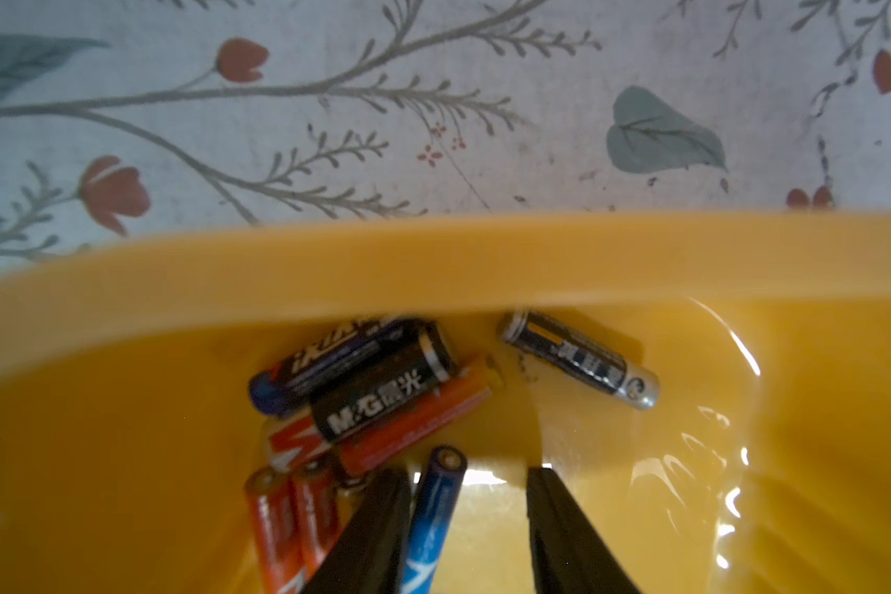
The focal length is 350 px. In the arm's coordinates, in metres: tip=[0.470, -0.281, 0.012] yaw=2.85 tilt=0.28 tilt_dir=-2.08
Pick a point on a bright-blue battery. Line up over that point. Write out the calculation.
Bright-blue battery: pixel (434, 526)
Spot straight below the gripper: (479, 486)
Gap right in the picture ≈ -0.011 m
Gap up in the picture ≈ -0.003 m
Picture right, in the arm's axes = (cos(yaw), sin(yaw)) = (cos(2.85), sin(2.85)) = (-0.958, 0.287)
Picture up, in the arm's axes = (-sin(yaw), cos(yaw)) = (-0.287, -0.958)
Move = gap right × picture right + gap up × picture up = -0.011 × (-0.958, 0.287) + (-0.003) × (-0.287, -0.958) = (0.011, 0.000) m
Goal = tip + move = (0.470, -0.281) + (0.011, 0.000) = (0.481, -0.281) m
Distance to move = √(0.011² + 0.000²) = 0.011 m
Lined up already (within 0.02 m)? 0.011 < 0.02, so yes
